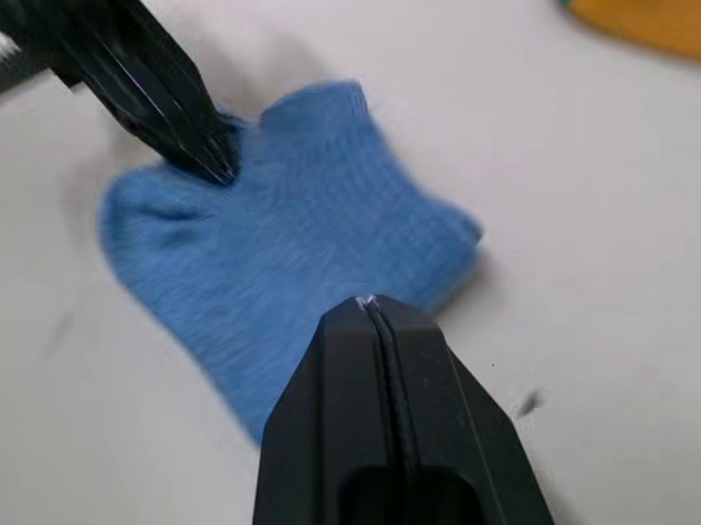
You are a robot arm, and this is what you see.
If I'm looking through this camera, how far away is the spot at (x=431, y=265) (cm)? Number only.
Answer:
13.4
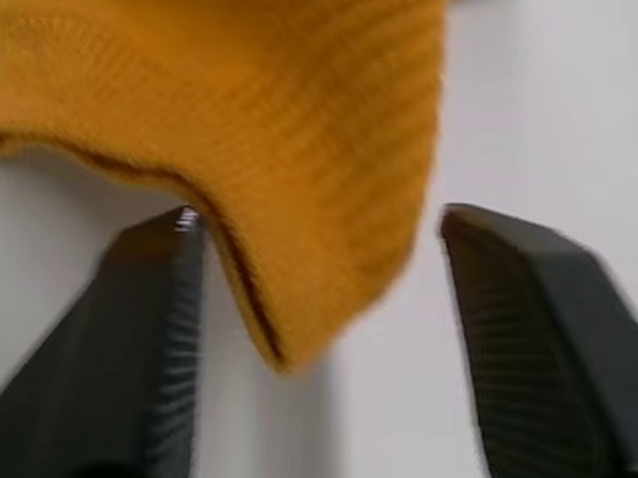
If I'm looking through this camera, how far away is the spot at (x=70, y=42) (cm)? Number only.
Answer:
10.9
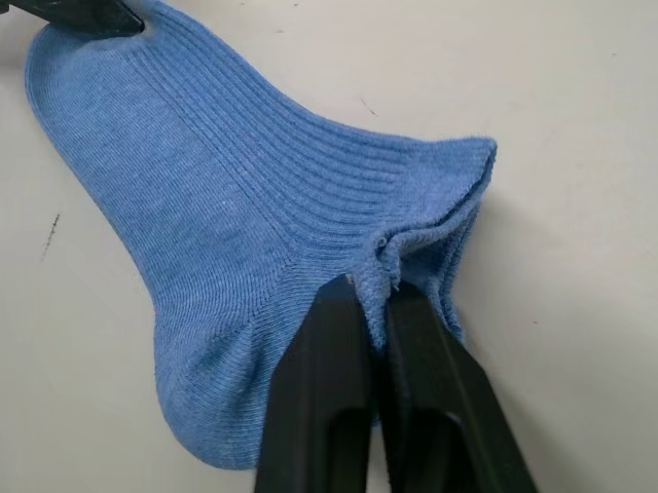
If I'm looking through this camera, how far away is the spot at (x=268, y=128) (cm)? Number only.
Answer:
14.1
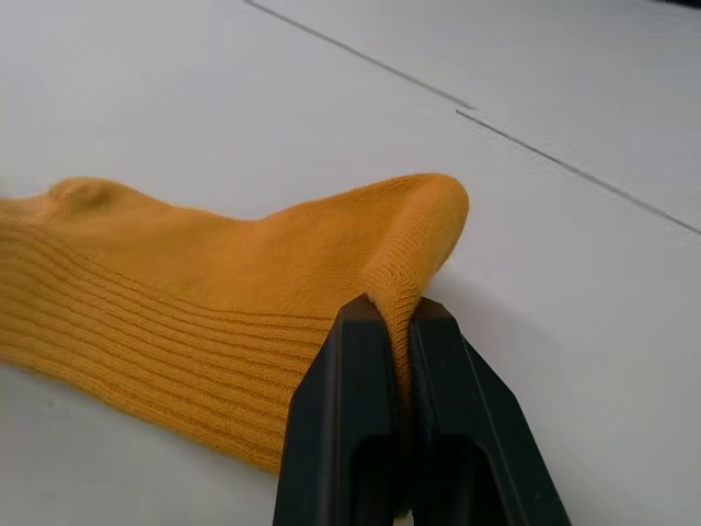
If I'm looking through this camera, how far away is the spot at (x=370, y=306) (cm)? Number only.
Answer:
8.0
